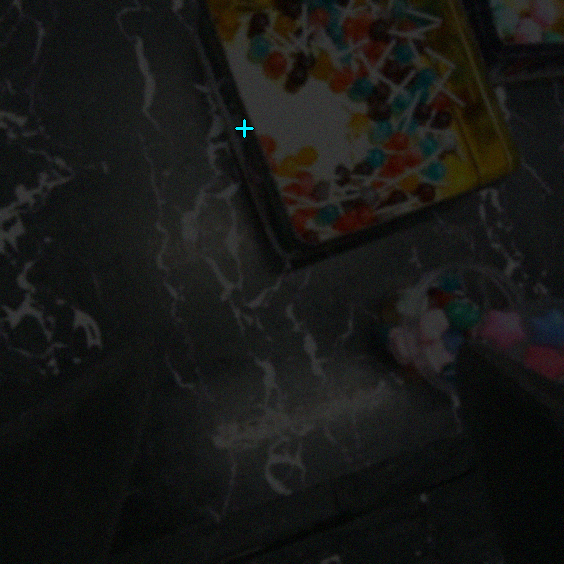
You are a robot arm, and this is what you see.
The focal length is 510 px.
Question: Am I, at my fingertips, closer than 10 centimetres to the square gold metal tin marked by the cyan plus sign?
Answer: Nope.

